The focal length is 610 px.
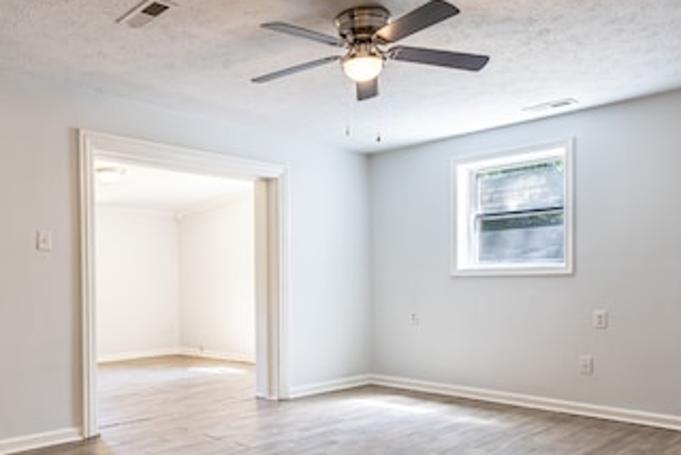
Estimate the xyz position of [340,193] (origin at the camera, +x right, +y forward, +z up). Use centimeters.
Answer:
(-3, 601, 31)

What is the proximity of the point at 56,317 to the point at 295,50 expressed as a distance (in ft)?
7.38

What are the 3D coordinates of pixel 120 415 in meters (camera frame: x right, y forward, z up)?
(-1.76, 4.55, -1.50)

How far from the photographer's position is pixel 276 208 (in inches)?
212

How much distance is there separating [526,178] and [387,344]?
202 centimetres

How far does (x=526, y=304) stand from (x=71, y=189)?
3.66m

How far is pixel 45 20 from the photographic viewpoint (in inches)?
117

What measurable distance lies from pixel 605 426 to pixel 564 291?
1074 millimetres

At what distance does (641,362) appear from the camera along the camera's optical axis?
4.59 meters

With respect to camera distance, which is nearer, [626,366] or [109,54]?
[109,54]

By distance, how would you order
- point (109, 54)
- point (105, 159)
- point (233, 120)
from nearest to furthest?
point (109, 54) < point (105, 159) < point (233, 120)

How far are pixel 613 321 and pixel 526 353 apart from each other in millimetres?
721

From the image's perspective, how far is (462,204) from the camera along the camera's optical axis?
5.69m

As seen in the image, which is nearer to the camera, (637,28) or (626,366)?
(637,28)

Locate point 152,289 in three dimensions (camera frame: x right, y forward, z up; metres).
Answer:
(-2.86, 8.85, -0.95)

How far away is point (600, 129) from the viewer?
4914 mm

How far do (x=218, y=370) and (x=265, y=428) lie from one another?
3.07 m

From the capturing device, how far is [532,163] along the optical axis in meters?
5.38

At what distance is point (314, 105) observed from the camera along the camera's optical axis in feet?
15.1

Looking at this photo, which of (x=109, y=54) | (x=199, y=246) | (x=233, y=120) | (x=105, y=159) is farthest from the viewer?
(x=199, y=246)

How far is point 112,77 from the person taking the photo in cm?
382

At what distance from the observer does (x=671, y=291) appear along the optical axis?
4528 millimetres

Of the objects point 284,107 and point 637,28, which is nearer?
point 637,28
